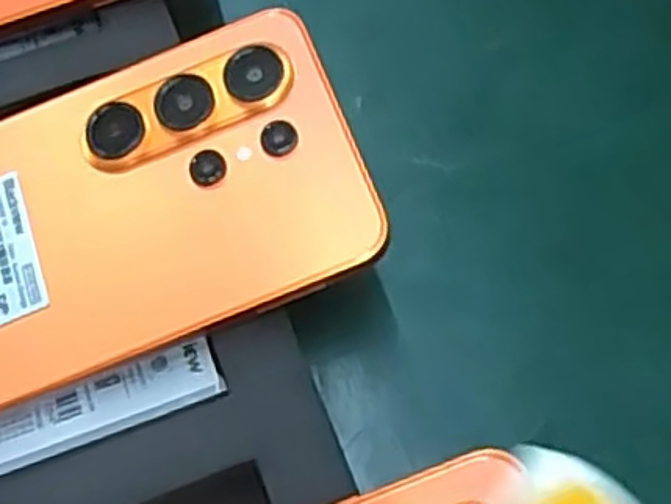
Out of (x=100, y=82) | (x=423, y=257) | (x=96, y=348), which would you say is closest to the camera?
(x=96, y=348)

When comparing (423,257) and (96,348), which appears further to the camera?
(423,257)

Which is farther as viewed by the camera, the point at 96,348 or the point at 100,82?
the point at 100,82

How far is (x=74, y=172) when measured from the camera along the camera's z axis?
0.792 ft

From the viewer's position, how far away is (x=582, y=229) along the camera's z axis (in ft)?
0.913

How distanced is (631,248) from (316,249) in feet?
0.338

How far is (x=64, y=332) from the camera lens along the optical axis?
22.9 cm

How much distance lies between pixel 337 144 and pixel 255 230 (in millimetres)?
30

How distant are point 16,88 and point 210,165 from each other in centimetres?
6.7

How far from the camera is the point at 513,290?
27.3cm

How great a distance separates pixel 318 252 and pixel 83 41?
0.336ft

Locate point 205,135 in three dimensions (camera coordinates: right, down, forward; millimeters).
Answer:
(-34, -31, 240)

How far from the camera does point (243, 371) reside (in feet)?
0.766

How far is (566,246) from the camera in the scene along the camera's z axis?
0.906ft

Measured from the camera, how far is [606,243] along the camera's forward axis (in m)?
0.277

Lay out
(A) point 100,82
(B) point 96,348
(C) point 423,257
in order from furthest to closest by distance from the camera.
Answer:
1. (C) point 423,257
2. (A) point 100,82
3. (B) point 96,348

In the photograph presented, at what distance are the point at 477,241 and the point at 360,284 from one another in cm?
3.7

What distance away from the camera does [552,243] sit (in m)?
0.277

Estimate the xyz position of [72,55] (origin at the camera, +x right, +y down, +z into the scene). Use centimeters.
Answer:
(-7.7, -5.8, 26.5)

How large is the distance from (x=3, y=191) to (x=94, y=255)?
33mm

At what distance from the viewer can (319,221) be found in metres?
0.228

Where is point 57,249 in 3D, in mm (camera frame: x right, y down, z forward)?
(-72, -1, 237)
